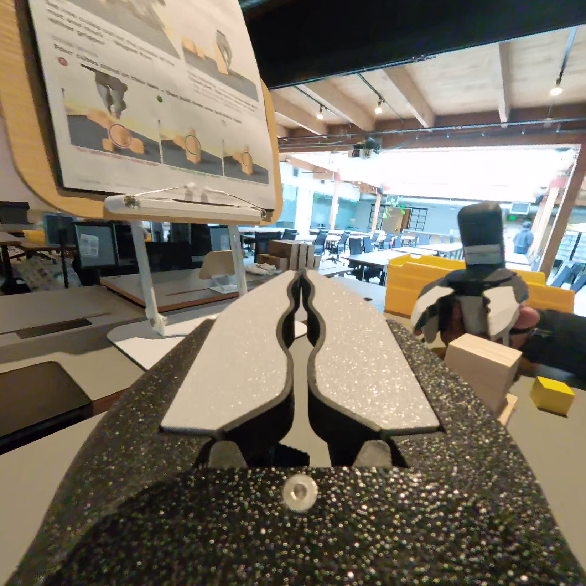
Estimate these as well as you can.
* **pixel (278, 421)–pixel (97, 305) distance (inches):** 76.5
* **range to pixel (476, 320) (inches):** 13.1
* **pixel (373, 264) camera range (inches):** 160.9
